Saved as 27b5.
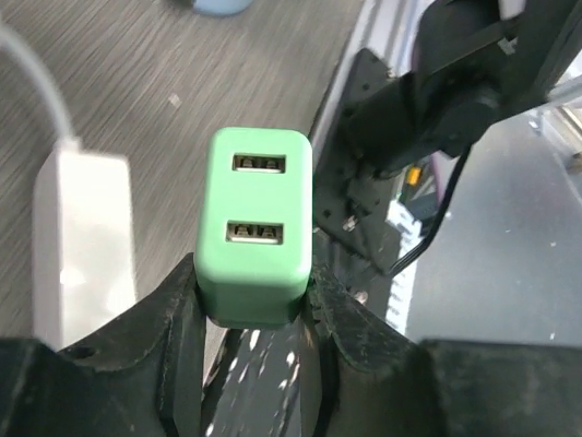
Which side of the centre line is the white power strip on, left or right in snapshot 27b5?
left

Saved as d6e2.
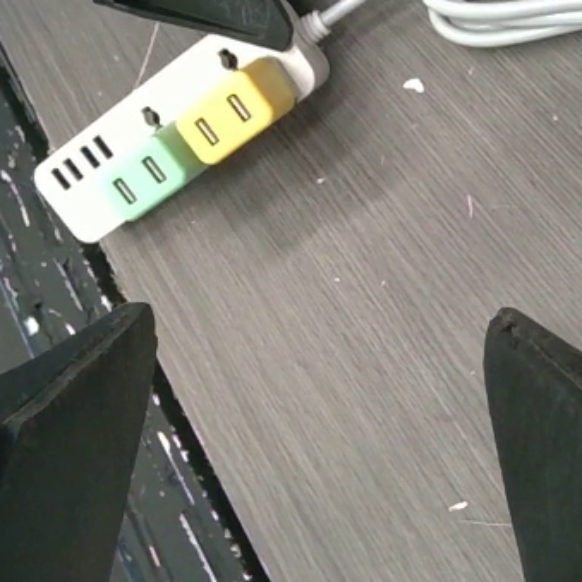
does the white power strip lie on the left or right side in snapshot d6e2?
left

